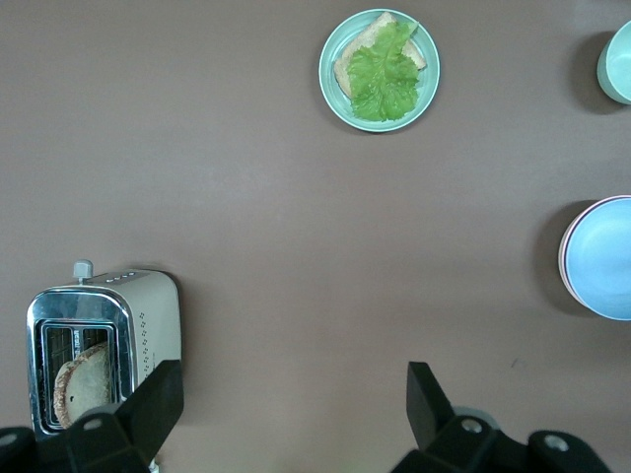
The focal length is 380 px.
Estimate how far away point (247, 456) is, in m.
0.704
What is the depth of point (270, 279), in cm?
67.9
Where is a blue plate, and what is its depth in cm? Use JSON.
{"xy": [596, 250], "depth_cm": 63.9}
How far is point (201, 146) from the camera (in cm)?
66.7
